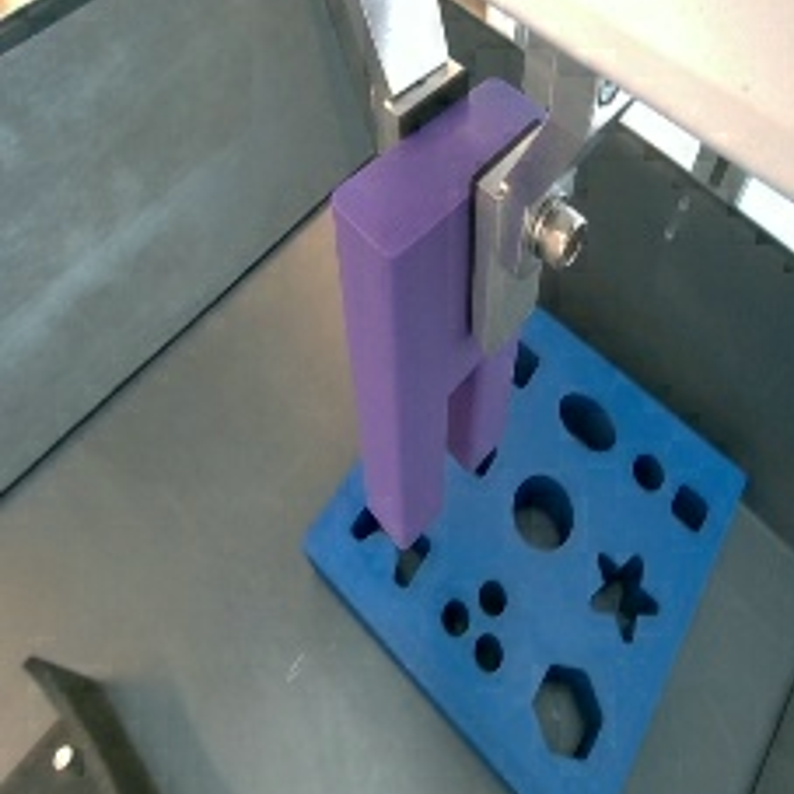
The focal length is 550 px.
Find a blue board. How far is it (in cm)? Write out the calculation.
Location: (550, 599)
Endpoints: (428, 695), (707, 447)
Size in pixels = √((707 − 428)² + (695 − 447)²) = 373 px
True size ≈ 24.2 cm
Depth = focal length × true size ÷ size in pixels = 550 × 24.2 ÷ 373 = 35.7 cm
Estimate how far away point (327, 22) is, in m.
0.548
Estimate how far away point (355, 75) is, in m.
0.558
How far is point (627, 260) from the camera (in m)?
0.433
